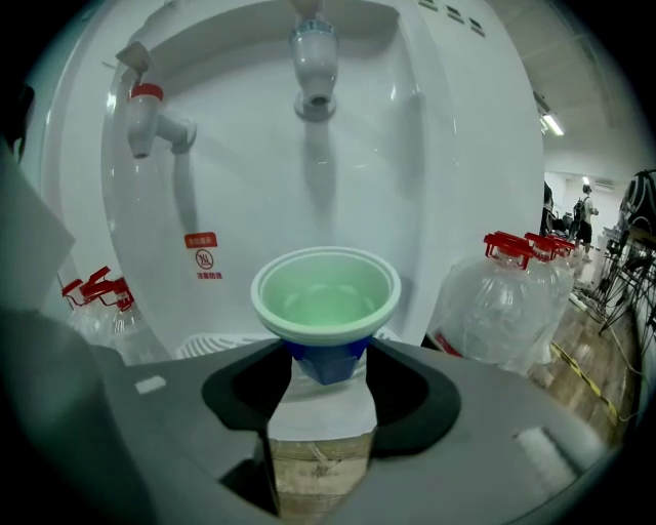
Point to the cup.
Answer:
[325, 295]

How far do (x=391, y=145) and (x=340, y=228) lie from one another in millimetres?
75

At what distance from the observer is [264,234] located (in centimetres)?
11.3

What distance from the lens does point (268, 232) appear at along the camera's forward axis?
11.2 cm

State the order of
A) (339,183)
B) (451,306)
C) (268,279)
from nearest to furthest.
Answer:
1. (268,279)
2. (339,183)
3. (451,306)

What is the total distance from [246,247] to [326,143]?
98 millimetres

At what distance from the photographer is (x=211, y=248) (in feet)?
0.37

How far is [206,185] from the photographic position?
0.309 feet

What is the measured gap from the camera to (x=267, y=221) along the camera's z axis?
0.11 meters

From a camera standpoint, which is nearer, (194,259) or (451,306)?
(194,259)

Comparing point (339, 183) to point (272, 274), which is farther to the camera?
point (339, 183)

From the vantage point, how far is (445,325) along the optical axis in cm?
35.8

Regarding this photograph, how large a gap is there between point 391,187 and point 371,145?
3.4cm

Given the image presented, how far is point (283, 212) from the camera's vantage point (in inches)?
4.27

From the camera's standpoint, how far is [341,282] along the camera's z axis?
0.311ft

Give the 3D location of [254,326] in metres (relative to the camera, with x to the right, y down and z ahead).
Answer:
(-0.073, 0.065, 0.139)

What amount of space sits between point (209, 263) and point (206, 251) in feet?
0.03

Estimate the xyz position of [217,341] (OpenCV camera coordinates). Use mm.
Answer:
(-117, 85, 133)
